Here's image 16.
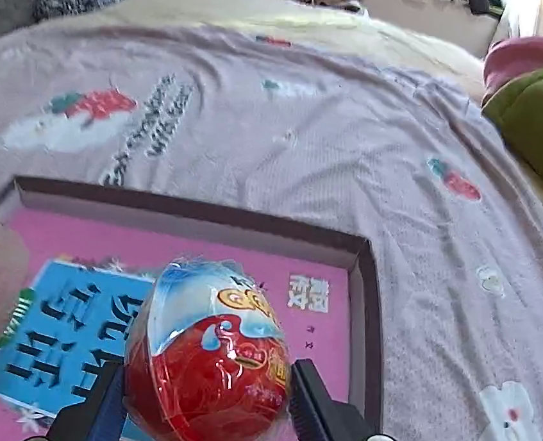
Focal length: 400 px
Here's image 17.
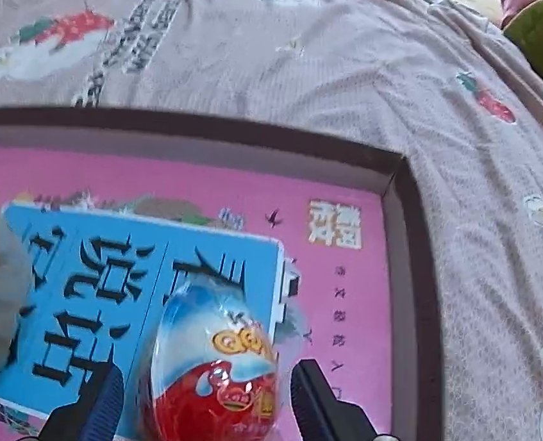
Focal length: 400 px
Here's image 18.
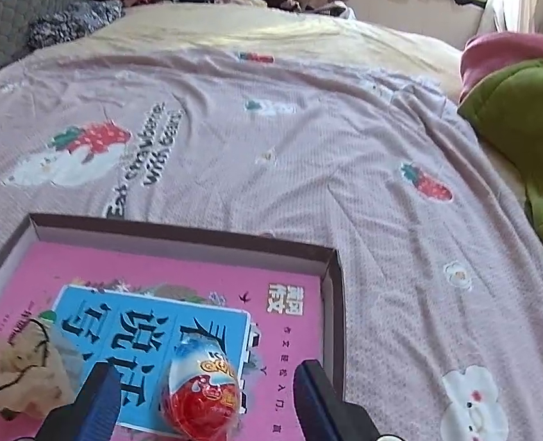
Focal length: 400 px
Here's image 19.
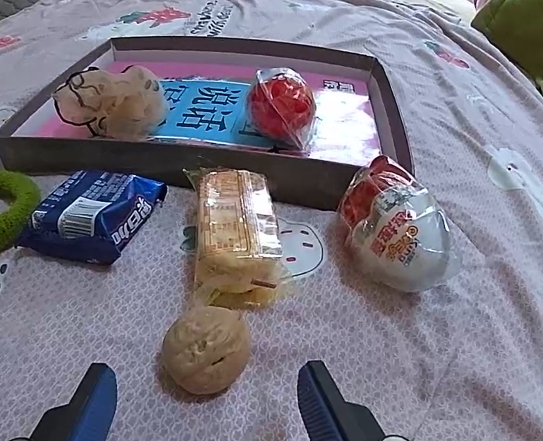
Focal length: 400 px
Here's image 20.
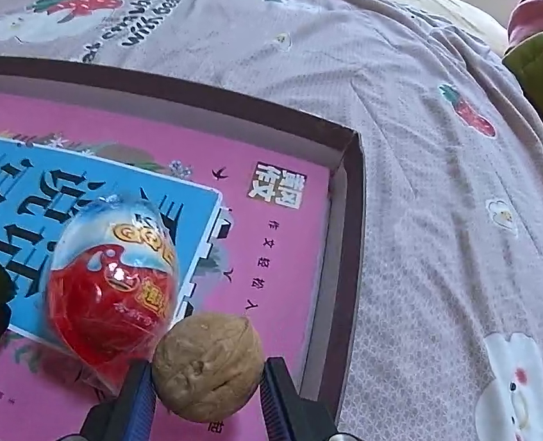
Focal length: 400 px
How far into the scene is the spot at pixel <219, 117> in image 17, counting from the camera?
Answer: approx. 22.2 cm
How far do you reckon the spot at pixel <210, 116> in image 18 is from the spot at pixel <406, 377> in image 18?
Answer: approx. 43.0 cm
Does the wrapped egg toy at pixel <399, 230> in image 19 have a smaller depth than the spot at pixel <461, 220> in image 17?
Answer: yes
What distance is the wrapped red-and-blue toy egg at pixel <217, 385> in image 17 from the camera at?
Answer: approx. 10.6 cm
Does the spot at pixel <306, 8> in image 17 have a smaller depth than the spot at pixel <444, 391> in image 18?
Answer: no
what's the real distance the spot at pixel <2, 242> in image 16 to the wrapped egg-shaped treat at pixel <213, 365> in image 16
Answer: approx. 13.0 cm
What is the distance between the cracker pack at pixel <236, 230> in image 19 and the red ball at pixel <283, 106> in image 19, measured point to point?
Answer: approx. 11.7 cm
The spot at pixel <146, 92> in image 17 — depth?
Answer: approx. 28.0 cm
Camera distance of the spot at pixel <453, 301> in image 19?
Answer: approx. 19.0 cm
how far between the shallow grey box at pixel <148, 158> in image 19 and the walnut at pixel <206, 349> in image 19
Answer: approx. 14.6 cm
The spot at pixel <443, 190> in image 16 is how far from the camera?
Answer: approx. 40.7 cm
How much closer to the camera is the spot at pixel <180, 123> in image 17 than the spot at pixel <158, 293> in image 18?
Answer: 9.0 cm
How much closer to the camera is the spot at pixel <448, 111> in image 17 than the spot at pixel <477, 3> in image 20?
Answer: 171.7 cm
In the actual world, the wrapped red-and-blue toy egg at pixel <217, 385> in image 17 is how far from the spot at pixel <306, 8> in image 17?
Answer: approx. 44.4 cm
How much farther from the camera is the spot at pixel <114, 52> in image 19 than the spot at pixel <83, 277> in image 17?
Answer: 23.1 cm
